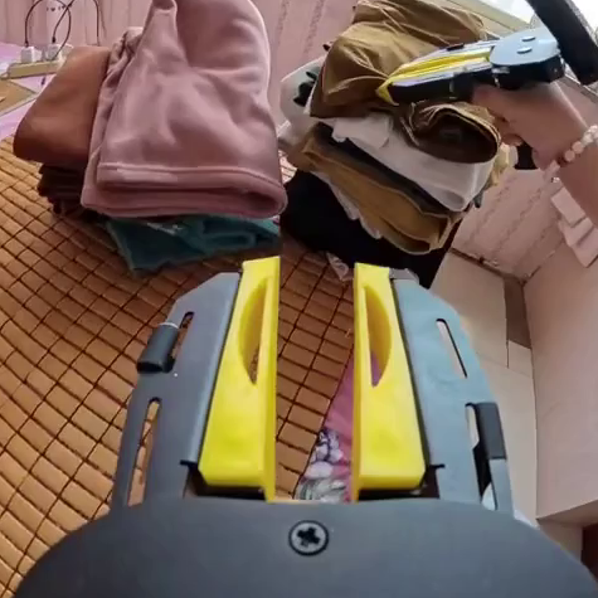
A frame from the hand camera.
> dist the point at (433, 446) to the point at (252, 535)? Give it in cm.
3.9 centimetres
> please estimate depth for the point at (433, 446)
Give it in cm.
6.7 centimetres
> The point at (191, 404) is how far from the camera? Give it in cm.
7.5 centimetres
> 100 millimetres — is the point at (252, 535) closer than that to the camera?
Yep
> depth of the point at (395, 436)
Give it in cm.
6.9 centimetres
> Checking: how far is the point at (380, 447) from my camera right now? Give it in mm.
68 millimetres
